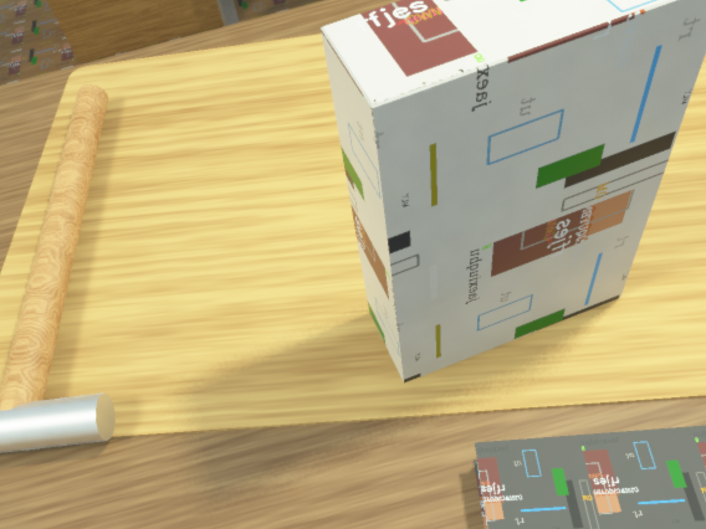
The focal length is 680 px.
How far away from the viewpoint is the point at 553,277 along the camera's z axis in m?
0.36

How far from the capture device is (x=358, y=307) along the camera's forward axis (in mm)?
424

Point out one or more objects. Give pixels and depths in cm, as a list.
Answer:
- box [510,145]: 27.0 cm
- hammer [36,330]: 41.1 cm

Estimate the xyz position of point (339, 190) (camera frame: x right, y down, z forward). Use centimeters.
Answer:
(-1.0, -5.3, 48.6)

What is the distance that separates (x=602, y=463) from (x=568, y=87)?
18.0 centimetres

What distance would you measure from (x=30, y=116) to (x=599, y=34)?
50.7 cm

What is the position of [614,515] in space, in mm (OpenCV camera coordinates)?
(118, 114, 314)

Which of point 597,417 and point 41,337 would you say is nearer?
point 597,417

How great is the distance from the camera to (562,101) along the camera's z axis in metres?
0.26

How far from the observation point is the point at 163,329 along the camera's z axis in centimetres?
43.0

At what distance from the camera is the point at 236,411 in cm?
38.9

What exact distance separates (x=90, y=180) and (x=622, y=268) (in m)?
0.38

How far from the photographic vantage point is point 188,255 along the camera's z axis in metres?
0.47

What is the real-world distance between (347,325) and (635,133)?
19.7 cm

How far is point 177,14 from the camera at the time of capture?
2028 millimetres

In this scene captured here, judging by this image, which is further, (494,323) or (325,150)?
(325,150)

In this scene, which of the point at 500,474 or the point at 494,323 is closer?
the point at 500,474

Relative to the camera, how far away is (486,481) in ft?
1.08
